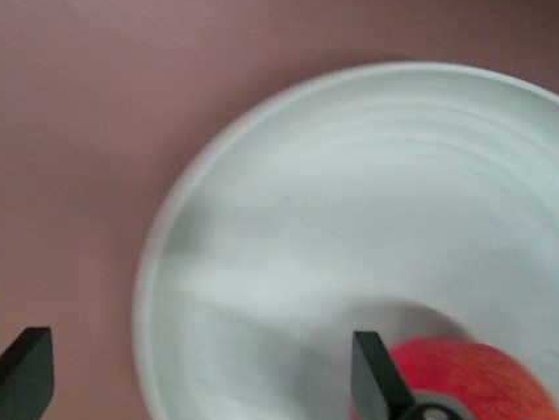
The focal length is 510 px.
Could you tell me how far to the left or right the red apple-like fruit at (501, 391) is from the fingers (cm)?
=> Right 10.6 cm
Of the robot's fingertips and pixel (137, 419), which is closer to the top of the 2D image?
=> The robot's fingertips
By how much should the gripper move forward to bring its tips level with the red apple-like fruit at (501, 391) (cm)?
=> About 1.5 cm
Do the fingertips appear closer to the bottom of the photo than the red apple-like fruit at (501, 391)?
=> No
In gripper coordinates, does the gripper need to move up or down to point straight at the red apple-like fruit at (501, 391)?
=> Down
